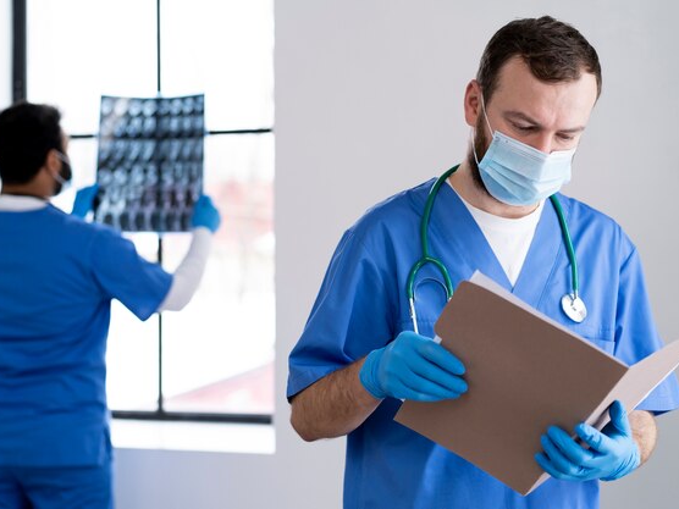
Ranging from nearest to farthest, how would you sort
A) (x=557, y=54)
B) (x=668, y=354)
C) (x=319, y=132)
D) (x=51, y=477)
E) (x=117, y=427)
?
(x=668, y=354)
(x=557, y=54)
(x=51, y=477)
(x=319, y=132)
(x=117, y=427)

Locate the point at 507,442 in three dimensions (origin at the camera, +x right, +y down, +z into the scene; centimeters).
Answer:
(21, 23, 104)

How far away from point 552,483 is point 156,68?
1917mm

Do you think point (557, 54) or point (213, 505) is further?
point (213, 505)

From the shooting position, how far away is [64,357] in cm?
180

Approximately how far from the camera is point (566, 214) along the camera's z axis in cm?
133

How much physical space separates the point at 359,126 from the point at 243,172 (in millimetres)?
621

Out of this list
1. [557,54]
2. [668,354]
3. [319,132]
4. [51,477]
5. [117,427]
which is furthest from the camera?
[117,427]

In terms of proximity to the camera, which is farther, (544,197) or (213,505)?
(213,505)

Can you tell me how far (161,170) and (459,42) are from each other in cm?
87

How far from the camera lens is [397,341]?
1.05 meters

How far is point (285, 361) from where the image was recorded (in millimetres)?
2190

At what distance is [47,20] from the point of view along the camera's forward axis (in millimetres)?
2771

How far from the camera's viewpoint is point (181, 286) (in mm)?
1934

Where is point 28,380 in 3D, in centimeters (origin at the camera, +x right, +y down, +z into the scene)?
(-67, 27, 179)

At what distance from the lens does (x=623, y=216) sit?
1.95m

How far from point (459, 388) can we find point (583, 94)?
488 mm

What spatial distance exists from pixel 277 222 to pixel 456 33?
0.66 metres

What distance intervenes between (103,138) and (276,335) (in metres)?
0.73

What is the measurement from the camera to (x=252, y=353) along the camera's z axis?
8.97ft

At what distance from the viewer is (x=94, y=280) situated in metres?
1.81

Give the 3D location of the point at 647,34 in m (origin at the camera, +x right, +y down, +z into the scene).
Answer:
(0.71, -0.51, 1.93)
